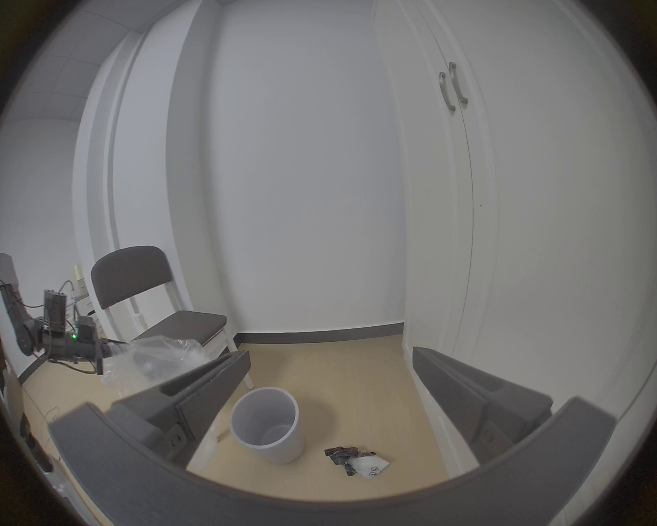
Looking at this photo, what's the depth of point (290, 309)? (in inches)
41.1 inches.
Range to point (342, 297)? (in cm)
101.2 centimetres.
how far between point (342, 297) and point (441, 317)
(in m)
0.612 metres.
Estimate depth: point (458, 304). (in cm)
37.6 centimetres.
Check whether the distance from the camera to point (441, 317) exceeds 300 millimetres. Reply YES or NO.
YES.
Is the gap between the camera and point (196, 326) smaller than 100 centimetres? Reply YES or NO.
YES.
